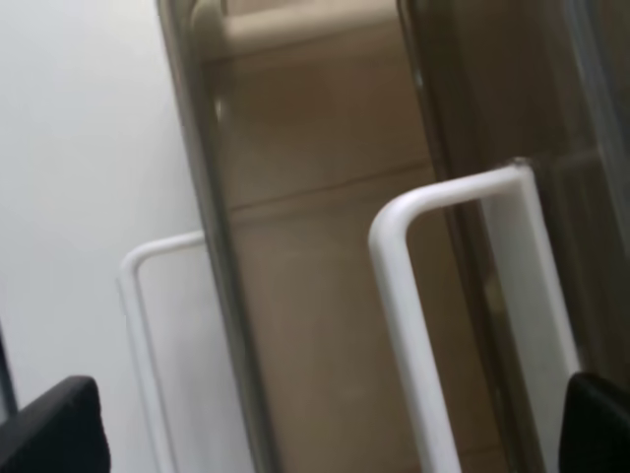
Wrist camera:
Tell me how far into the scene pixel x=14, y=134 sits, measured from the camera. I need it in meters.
0.262
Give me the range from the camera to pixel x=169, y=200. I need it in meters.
0.267
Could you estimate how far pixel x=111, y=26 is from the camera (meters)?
0.263
